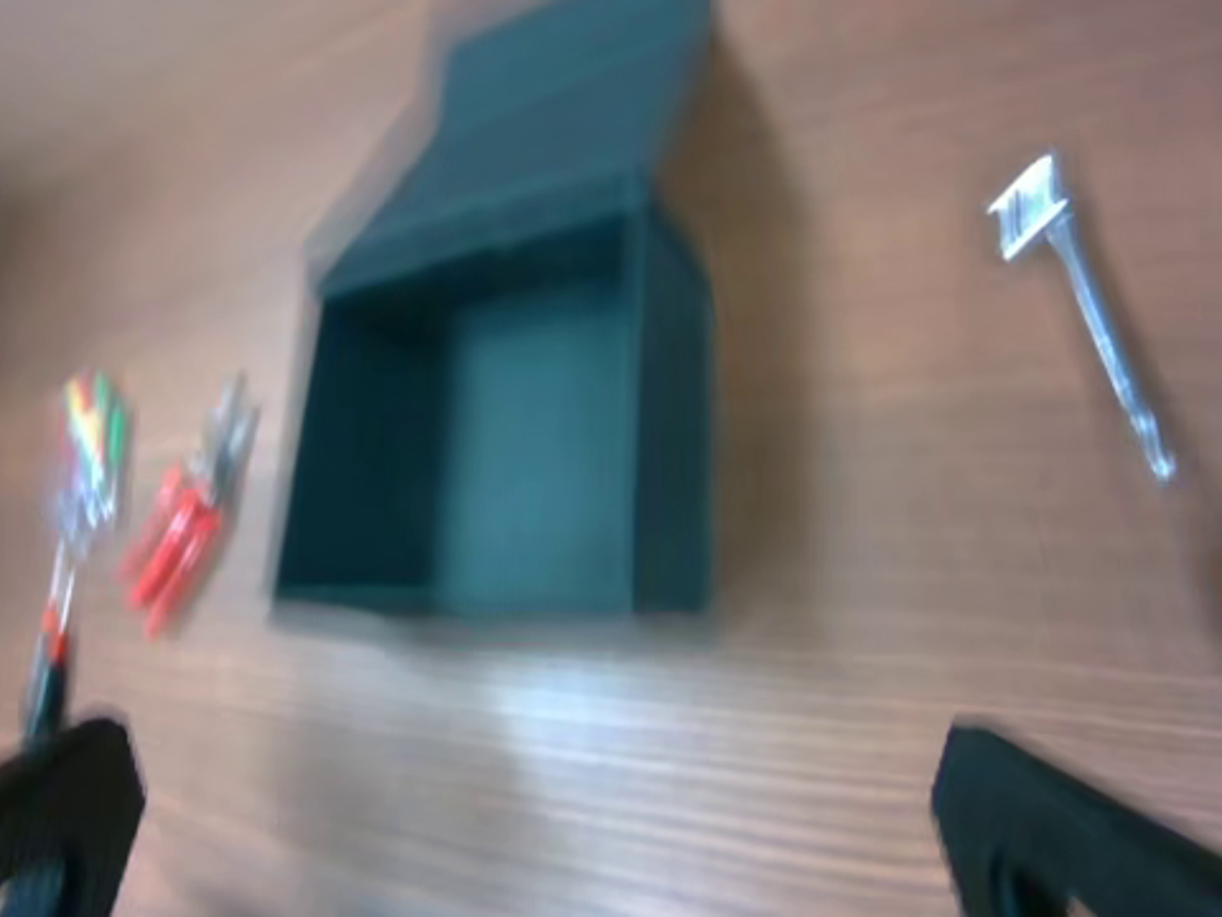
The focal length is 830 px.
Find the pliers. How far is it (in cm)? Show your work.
Pixel: (176, 543)
Edge pixels: (141, 609), (244, 398)
Apparent size = √((244 - 141)² + (609 - 398)²) = 235 px
Real size ≈ 16.6 cm
Distance from the camera = focal length × real size / apparent size = 830 × 16.6 / 235 = 58.6 cm
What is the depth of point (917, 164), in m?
0.37
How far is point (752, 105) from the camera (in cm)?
42.9
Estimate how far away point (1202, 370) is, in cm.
29.6
